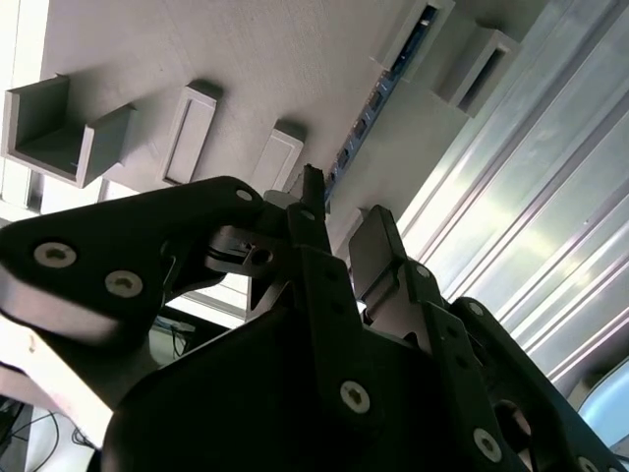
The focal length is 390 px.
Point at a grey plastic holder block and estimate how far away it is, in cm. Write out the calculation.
Location: (195, 112)
Edge pixels: (171, 128), (206, 139)
Size in pixels = √((206 - 171)² + (139 - 128)²) = 37 px
Actual size ≈ 1.8 cm
Distance from the camera = focal length · actual size / size in pixels = 390 · 1.8 / 37 = 19.0 cm
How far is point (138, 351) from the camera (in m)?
0.071
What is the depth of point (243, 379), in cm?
6.7
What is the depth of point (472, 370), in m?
0.086
